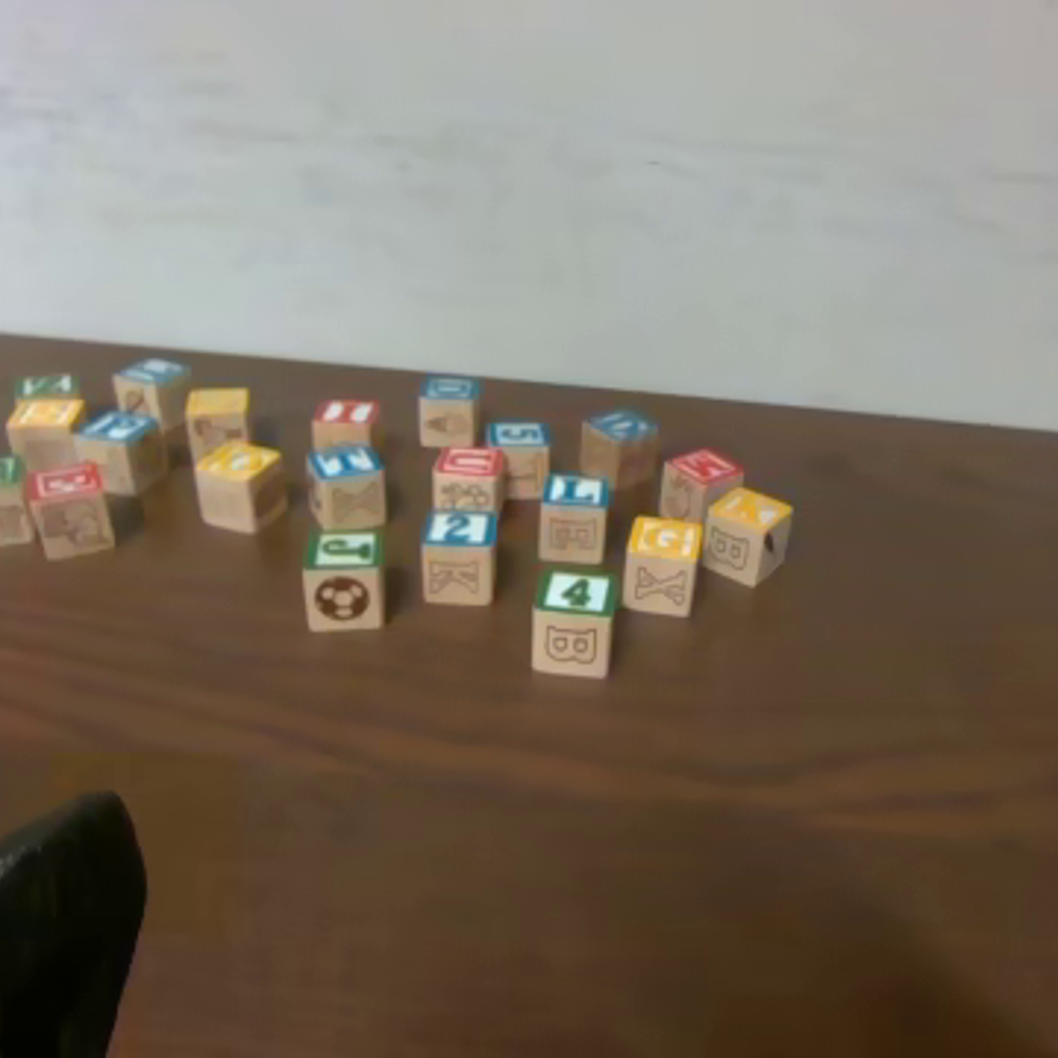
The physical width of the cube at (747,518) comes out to 4.1 cm.
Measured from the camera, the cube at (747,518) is 43.1 cm away.
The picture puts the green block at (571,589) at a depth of 37.7 cm.
